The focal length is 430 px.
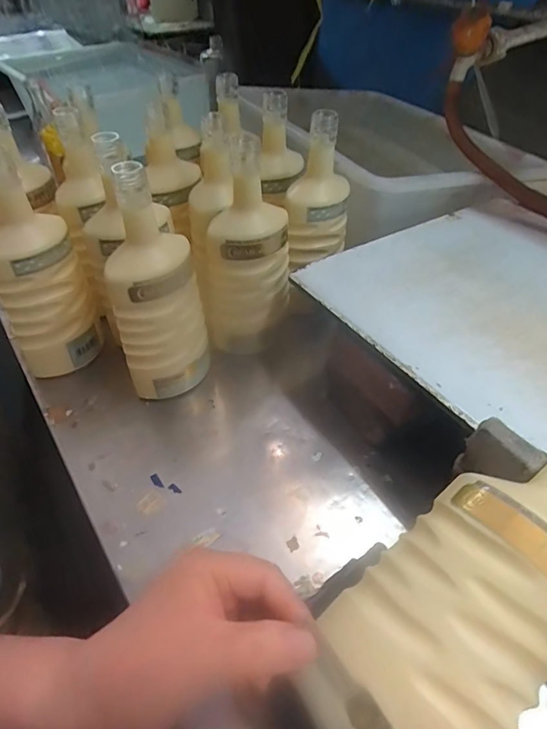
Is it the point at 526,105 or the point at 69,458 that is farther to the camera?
the point at 526,105

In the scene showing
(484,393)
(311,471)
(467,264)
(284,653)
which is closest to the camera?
(284,653)

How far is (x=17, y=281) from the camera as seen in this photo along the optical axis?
443 millimetres

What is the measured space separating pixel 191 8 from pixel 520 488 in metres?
1.670

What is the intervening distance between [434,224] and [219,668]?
57.2 centimetres

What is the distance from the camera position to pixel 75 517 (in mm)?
998

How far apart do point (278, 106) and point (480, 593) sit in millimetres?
552

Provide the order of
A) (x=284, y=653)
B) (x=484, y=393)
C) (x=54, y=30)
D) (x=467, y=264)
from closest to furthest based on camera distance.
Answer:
(x=284, y=653)
(x=484, y=393)
(x=467, y=264)
(x=54, y=30)

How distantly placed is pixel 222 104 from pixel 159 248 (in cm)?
34.0

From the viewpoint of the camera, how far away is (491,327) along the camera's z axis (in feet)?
1.477

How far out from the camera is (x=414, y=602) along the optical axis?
250mm

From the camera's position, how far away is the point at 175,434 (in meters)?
0.495

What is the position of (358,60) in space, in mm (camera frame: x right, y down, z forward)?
(202, -719, 1021)

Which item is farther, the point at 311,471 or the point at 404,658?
the point at 311,471

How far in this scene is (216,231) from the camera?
0.483m

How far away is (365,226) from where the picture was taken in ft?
1.960

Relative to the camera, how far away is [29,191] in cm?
51.5

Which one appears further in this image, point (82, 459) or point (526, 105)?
point (526, 105)

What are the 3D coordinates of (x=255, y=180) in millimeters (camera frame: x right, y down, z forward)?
(-19, -195, 457)

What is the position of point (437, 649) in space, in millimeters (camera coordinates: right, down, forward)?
(88, 154, 232)

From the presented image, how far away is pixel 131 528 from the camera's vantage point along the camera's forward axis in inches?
16.21

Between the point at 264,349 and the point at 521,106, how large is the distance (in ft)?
2.534

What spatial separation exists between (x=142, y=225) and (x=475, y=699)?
42.7cm
